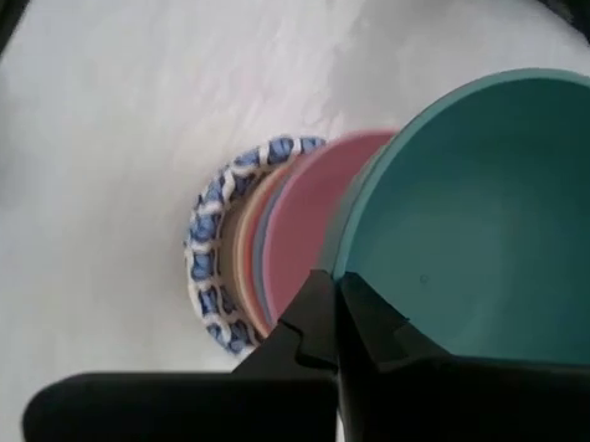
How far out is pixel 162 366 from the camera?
31.7 cm

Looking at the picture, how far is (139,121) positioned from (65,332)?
0.578 feet

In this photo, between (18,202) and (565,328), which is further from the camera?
(18,202)

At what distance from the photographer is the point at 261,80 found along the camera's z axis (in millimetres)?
373

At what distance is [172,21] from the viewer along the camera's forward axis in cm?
34.6

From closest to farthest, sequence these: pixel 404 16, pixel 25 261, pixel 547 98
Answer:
pixel 547 98 < pixel 25 261 < pixel 404 16

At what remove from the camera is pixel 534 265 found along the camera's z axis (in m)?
0.16

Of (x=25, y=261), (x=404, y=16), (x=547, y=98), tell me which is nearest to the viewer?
(x=547, y=98)

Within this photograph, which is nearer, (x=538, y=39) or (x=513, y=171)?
(x=513, y=171)

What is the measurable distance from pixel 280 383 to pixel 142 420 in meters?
0.01

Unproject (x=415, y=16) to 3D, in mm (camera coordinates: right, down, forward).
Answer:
(134, -229, 450)

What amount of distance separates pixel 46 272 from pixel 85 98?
140 millimetres

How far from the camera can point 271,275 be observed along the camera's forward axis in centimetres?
21.6

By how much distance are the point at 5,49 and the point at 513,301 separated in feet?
1.23

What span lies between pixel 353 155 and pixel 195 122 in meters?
0.17

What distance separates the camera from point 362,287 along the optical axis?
9.3cm

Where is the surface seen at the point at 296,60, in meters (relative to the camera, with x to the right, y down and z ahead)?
(0.001, -0.156, 0.388)

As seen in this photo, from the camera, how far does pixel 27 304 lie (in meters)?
0.29

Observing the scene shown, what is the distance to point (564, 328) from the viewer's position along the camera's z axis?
0.16 metres

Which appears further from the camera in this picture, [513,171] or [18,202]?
[18,202]

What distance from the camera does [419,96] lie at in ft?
1.45

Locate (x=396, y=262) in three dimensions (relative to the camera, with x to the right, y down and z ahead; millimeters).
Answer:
(37, 15, 146)

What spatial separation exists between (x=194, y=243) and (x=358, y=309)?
222 millimetres
